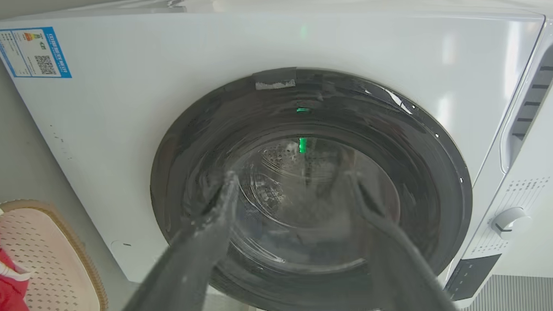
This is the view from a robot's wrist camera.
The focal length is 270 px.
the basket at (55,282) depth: 44.6cm
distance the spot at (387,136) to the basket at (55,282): 56.3cm
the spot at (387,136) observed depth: 33.4cm
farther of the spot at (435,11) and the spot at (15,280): the spot at (15,280)
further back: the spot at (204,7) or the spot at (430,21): the spot at (204,7)
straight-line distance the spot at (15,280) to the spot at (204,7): 51.5cm
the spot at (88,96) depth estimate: 43.2cm
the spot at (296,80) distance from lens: 32.1cm
